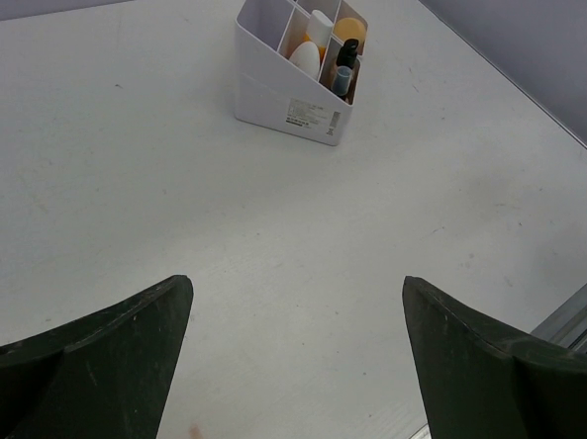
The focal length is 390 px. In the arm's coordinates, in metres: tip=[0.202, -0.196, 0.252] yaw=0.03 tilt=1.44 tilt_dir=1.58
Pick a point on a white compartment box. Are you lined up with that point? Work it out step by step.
White compartment box: at (278, 98)
Going straight down, the gripper lands at: (248, 396)
Error right in the picture ≈ 0.001 m
Error up in the picture ≈ 0.323 m
Picture right, in the arm's axes = (cos(yaw), sin(yaw)) = (cos(0.03), sin(0.03)) = (1.000, 0.030)
Picture up, in the arm's axes = (-sin(yaw), cos(yaw)) = (-0.030, 1.000)
Move = error right × picture right + error up × picture up = 0.001 × (1.000, 0.030) + 0.323 × (-0.030, 1.000) = (-0.009, 0.323) m
New position = tip + move = (0.202, -0.196) + (-0.009, 0.323) = (0.193, 0.127) m
Length of the move = √((-0.009)² + 0.323²) = 0.323 m
Lined up (within 0.02 m)? 0.323 ≥ 0.02, so no
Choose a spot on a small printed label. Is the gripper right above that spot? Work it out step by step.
Small printed label: at (307, 116)
Going straight down, the gripper lands at: (248, 396)
Error right in the picture ≈ 0.039 m
Error up in the picture ≈ 0.317 m
Picture right, in the arm's axes = (cos(yaw), sin(yaw)) = (cos(0.03), sin(0.03)) = (1.000, 0.030)
Picture up, in the arm's axes = (-sin(yaw), cos(yaw)) = (-0.030, 1.000)
Move = error right × picture right + error up × picture up = 0.039 × (1.000, 0.030) + 0.317 × (-0.030, 1.000) = (0.029, 0.318) m
New position = tip + move = (0.202, -0.196) + (0.029, 0.318) = (0.231, 0.122) m
Length of the move = √(0.029² + 0.318²) = 0.319 m
Lined up (within 0.02 m)? 0.319 ≥ 0.02, so no
